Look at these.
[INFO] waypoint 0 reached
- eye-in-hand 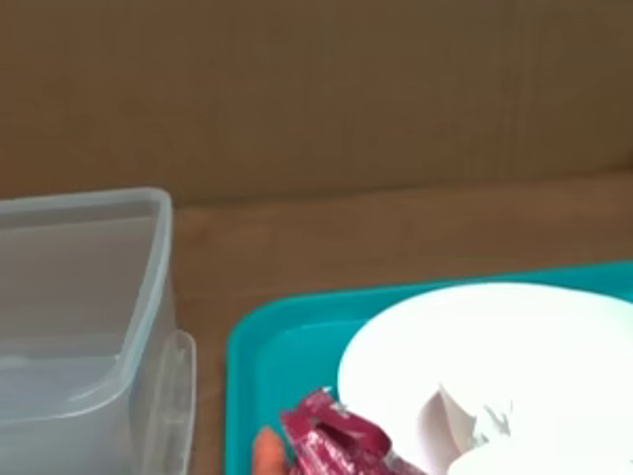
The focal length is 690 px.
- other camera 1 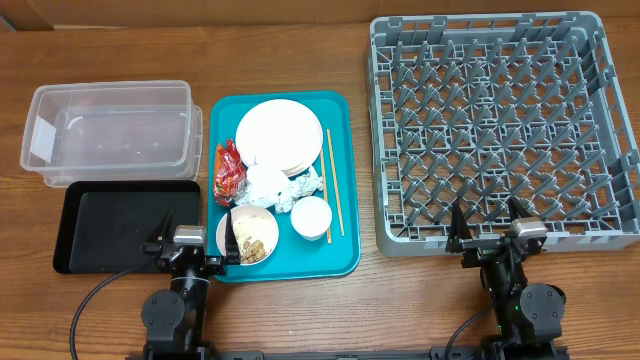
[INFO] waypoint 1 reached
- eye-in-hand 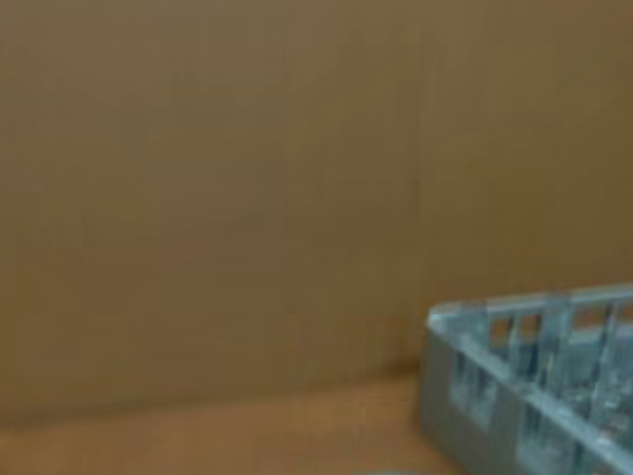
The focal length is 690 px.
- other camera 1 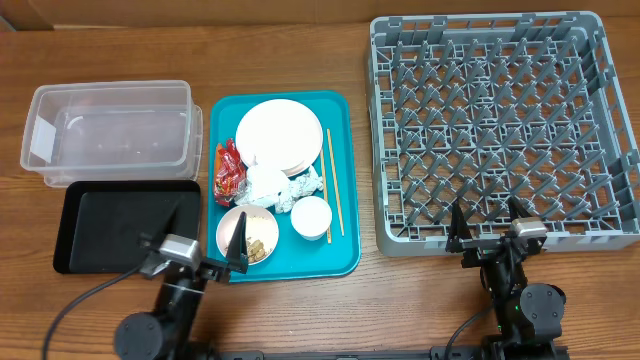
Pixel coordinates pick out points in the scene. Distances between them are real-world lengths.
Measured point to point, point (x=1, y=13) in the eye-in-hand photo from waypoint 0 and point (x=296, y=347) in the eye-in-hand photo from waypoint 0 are 36.0 cm apart.
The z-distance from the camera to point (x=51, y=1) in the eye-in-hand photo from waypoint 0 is 53.7 cm.
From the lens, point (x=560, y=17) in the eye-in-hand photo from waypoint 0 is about 56.9 cm away.
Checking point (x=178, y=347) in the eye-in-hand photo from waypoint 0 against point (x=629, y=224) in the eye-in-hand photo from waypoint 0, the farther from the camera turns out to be point (x=629, y=224) in the eye-in-hand photo from waypoint 0.
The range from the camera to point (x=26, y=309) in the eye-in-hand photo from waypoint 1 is 59.3 cm.
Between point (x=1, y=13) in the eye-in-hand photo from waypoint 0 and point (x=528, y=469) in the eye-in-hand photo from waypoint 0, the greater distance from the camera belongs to point (x=1, y=13) in the eye-in-hand photo from waypoint 0.
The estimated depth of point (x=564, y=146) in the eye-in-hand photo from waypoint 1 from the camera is 73.2 cm.
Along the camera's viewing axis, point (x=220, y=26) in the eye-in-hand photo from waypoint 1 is 59.4 cm out.
